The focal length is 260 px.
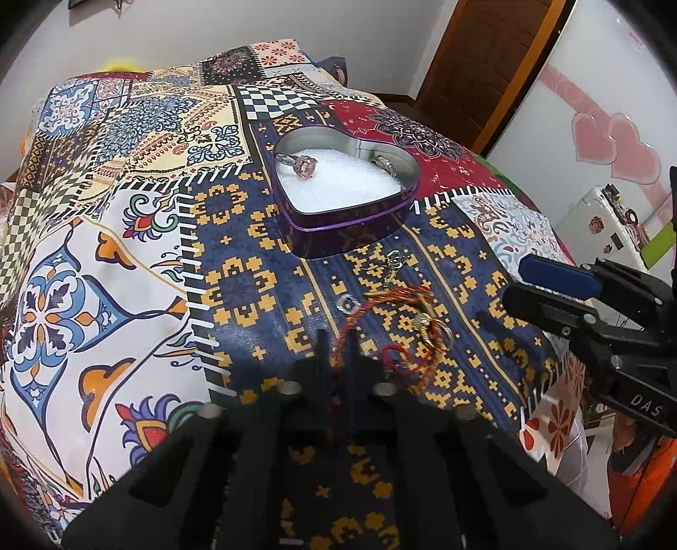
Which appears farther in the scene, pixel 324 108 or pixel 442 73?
pixel 442 73

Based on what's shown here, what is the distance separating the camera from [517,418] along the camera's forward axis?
0.101 metres

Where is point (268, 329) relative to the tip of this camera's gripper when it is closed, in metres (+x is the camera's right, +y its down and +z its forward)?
(-0.035, -0.007, -0.007)

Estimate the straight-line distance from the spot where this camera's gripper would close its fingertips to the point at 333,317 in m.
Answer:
0.013

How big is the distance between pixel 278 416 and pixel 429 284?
0.378 feet

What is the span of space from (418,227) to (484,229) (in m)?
0.055

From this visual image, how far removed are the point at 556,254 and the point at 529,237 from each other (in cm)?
4.8

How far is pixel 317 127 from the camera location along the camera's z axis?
0.176m

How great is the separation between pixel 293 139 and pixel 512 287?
0.169m

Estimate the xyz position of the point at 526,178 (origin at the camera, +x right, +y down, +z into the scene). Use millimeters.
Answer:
(800, -406, 848)

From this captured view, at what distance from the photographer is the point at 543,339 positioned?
13.2cm

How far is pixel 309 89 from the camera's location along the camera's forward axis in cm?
43.0

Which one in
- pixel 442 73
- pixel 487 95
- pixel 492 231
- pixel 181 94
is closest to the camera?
pixel 492 231

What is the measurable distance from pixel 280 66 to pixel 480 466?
0.718 m

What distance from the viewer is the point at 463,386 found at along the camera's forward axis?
4.50 inches

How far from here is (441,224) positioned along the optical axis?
0.174 meters

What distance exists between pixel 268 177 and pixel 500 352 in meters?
0.200

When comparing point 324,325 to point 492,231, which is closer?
point 324,325

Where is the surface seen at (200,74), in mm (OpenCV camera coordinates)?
(-347, -496, 437)

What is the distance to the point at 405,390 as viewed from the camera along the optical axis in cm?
7.7

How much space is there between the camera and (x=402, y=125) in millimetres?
250

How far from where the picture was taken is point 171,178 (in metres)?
0.166

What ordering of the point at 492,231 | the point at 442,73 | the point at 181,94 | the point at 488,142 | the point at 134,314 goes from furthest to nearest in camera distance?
the point at 442,73, the point at 488,142, the point at 181,94, the point at 492,231, the point at 134,314

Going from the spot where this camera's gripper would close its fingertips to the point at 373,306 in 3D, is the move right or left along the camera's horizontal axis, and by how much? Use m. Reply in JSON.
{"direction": "right", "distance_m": 0.019}

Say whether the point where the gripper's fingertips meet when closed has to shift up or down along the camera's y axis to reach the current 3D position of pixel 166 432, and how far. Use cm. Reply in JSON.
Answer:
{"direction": "down", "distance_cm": 2.4}

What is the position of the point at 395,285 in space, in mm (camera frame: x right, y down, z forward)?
(33, 7, 147)

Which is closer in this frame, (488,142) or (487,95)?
(488,142)
